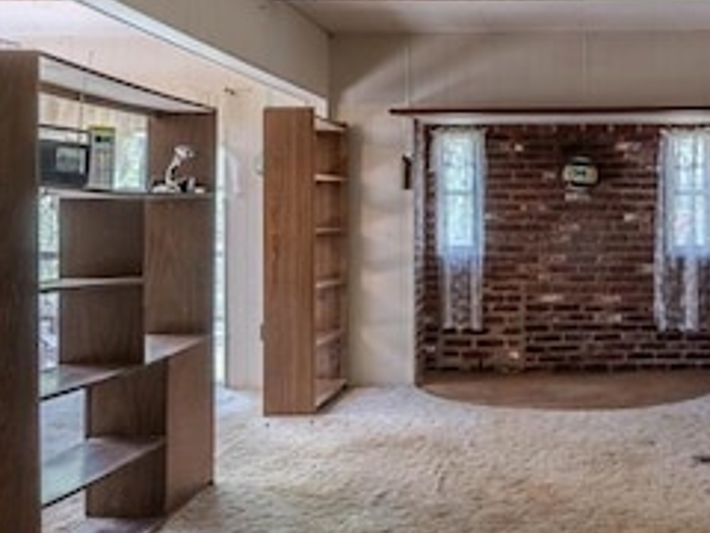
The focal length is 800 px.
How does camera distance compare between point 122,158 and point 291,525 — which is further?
point 122,158

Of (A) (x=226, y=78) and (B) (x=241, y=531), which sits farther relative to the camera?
(A) (x=226, y=78)

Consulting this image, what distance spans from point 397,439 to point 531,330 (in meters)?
2.11

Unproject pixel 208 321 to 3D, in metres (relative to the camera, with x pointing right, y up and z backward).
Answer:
(-0.60, -0.24, -3.96)

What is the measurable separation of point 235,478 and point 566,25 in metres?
3.39

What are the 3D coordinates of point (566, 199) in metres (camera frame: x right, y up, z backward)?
(1.65, 0.52, -6.02)

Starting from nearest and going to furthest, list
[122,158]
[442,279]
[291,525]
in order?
[291,525], [122,158], [442,279]

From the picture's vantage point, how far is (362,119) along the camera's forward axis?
226 inches

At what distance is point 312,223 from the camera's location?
507 cm

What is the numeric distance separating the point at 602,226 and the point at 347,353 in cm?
212

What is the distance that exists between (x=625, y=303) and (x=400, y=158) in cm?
206

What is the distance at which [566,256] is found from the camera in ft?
19.9

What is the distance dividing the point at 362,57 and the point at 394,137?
1.94 ft

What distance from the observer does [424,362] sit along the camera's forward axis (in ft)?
20.3

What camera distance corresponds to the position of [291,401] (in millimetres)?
5131

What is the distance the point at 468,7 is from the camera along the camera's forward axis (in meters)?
4.79

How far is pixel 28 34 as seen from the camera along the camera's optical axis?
5840 mm

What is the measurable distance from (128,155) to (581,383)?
10.8 feet

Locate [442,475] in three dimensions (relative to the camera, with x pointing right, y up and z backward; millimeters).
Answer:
(429, -954, -3755)

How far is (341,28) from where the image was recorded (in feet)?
18.1

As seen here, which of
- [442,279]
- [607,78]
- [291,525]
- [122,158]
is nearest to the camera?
[291,525]

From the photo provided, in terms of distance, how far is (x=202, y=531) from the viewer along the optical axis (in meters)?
3.37
